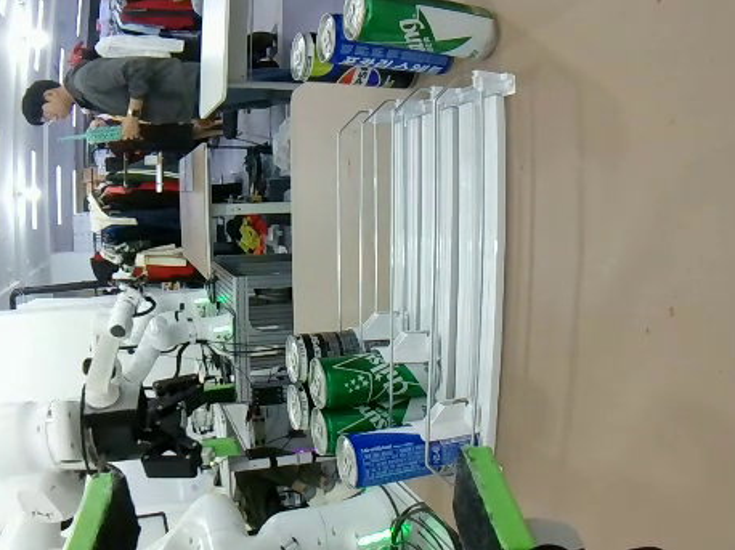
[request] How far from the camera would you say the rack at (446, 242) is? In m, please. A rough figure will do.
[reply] Depth: 0.61 m.
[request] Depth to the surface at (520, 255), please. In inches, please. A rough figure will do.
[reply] It's roughly 20 in from the lens.
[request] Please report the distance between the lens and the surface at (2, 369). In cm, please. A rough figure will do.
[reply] I'd say 335 cm.
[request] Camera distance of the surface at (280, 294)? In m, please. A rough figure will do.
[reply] 2.84 m, roughly.
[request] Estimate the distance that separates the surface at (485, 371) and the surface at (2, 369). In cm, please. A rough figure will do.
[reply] Approximately 383 cm.
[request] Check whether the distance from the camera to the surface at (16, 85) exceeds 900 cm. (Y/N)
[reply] N.
